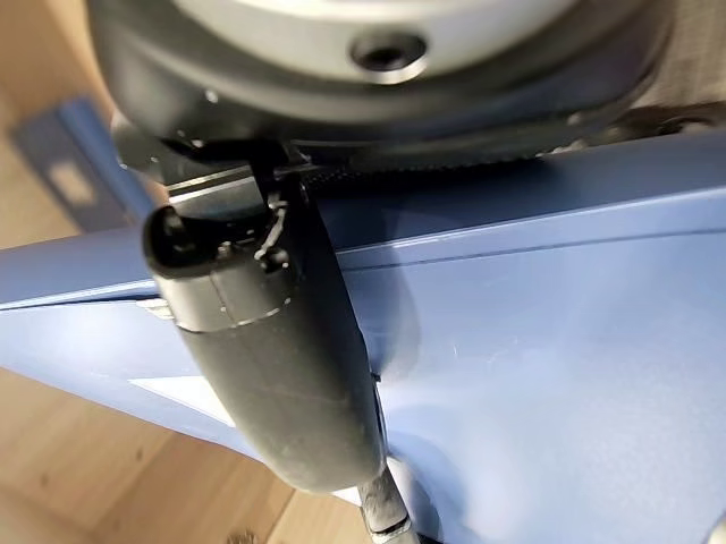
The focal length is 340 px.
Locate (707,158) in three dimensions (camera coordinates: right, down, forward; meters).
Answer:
(0.064, -0.023, 0.062)

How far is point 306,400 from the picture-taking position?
0.07 m

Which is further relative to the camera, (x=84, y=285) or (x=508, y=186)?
(x=84, y=285)

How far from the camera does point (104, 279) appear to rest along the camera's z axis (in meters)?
0.11

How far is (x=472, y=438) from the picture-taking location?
126 millimetres

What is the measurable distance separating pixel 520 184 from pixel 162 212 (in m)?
0.07

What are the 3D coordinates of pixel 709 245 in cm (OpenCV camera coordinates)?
(6.9, -0.8, 6.7)

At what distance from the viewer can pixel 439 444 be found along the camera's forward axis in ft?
0.44

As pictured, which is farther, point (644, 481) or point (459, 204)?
point (644, 481)

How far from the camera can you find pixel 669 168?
6.3cm

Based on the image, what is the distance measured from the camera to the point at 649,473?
0.12 metres

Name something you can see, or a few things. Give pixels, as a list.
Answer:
- folder [533,339]

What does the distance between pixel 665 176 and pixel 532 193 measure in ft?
0.07

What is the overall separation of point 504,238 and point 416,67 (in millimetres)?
41

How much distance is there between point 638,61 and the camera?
0.160 ft

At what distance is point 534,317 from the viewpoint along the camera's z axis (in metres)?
0.09

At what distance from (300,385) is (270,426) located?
1.5 centimetres

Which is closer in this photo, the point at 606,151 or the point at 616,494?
the point at 606,151
